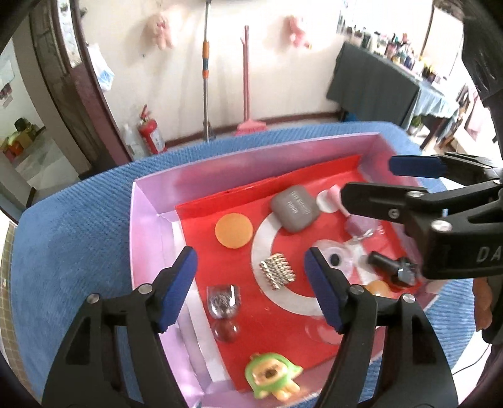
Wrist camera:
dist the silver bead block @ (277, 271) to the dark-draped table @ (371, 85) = 1.303 m
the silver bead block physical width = 0.025 m
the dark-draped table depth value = 0.885 m
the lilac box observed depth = 0.177 m
